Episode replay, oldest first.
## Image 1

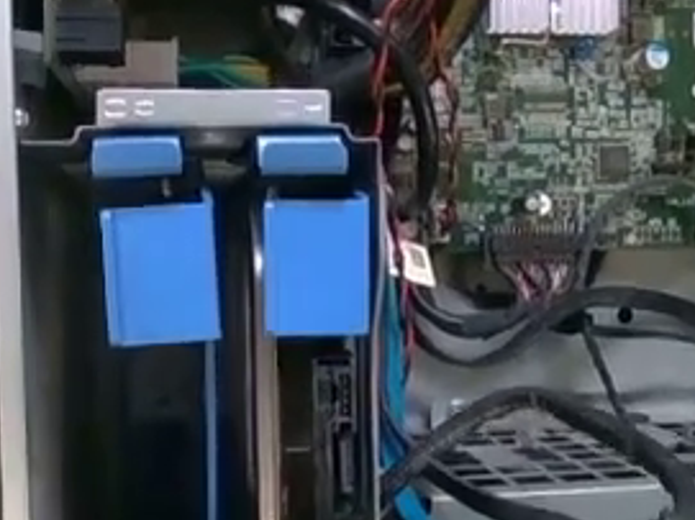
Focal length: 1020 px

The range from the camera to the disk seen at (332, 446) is 20 cm.
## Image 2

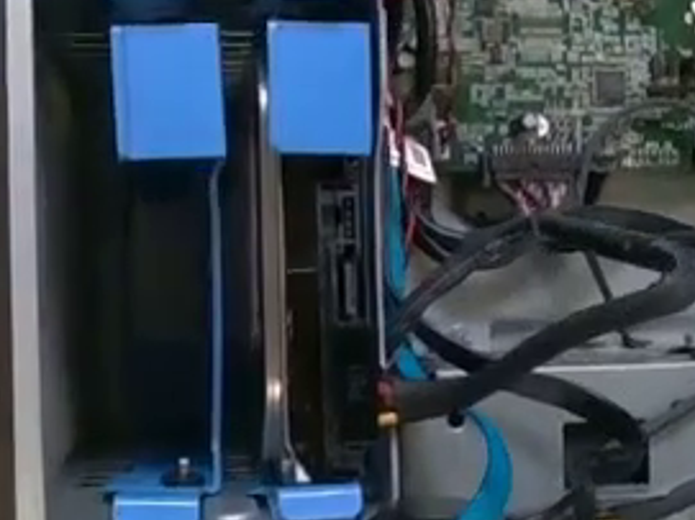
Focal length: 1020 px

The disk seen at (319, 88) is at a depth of 20 cm.
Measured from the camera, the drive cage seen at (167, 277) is 34 cm away.
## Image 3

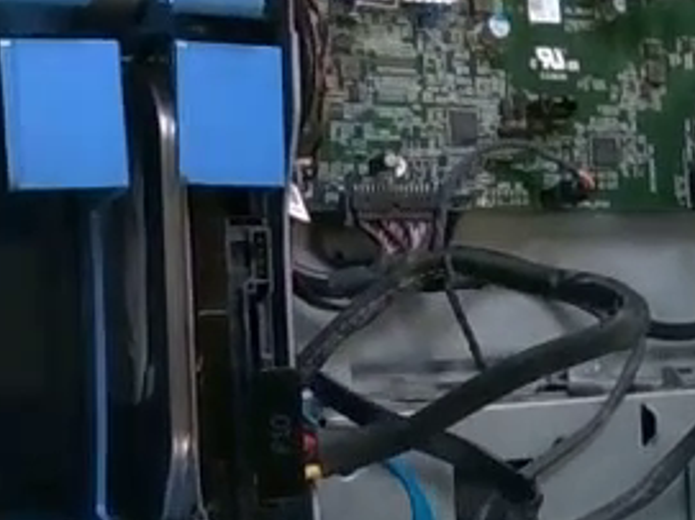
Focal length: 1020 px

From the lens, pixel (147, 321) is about 20 cm away.
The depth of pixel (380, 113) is 35 cm.
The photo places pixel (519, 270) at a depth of 37 cm.
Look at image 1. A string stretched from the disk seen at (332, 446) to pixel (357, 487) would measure 1 cm.
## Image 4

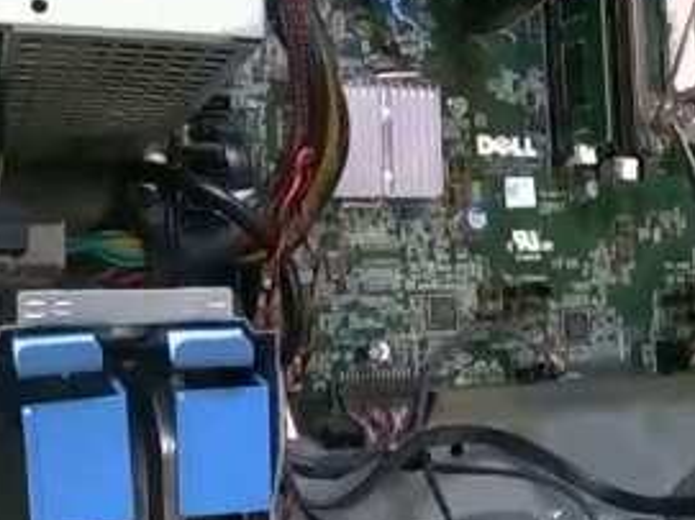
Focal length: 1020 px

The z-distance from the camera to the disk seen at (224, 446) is 21 cm.
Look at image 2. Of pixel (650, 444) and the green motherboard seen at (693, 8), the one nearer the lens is pixel (650, 444).
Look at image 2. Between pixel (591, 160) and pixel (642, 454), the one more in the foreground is pixel (642, 454).
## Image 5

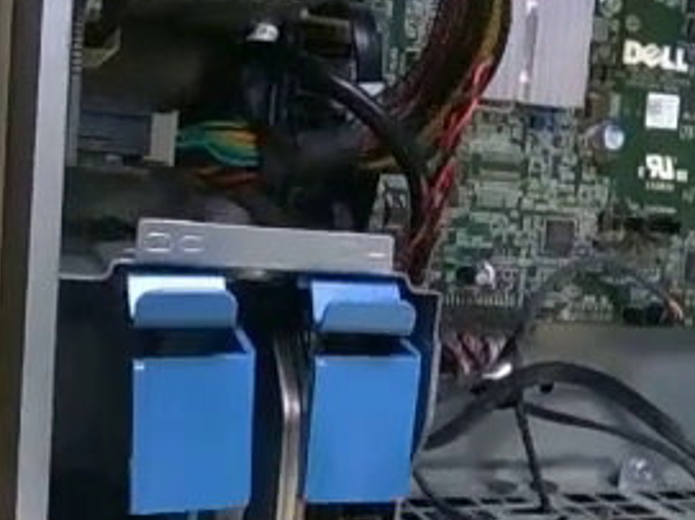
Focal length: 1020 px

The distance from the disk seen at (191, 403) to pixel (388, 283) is 4 cm.
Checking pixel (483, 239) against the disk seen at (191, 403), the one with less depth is the disk seen at (191, 403).
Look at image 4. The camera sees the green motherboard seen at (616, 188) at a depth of 42 cm.
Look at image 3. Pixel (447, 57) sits 36 cm from the camera.
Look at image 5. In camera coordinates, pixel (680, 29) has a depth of 35 cm.
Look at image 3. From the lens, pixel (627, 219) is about 40 cm away.
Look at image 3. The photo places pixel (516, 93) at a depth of 37 cm.
